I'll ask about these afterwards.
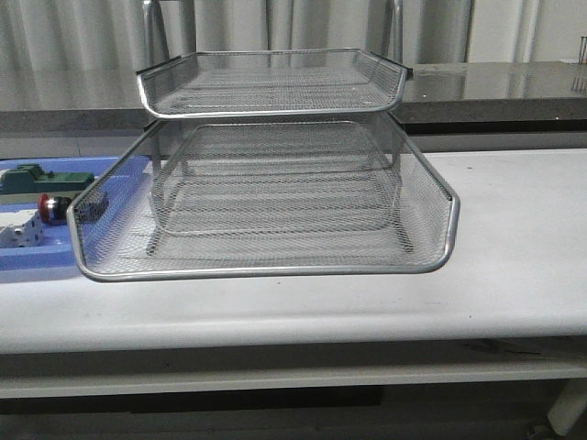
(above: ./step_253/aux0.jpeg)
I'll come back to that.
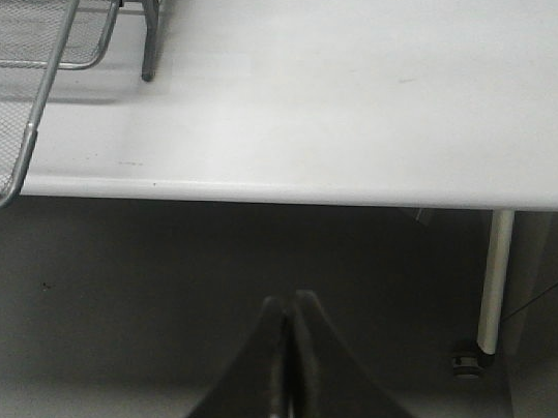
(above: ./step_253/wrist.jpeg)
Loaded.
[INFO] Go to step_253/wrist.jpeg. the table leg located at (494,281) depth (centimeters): 95.7
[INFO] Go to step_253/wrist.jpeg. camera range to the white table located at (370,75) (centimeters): 48.7
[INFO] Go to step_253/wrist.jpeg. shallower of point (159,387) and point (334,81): point (334,81)
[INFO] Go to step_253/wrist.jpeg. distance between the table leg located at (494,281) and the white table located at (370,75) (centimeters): 62.4
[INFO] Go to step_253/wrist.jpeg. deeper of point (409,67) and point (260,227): point (260,227)
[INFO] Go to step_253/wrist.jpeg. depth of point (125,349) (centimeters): 109.8
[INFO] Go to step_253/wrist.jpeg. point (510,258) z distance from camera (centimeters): 95.1
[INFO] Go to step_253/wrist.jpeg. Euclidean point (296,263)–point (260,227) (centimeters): 12.3
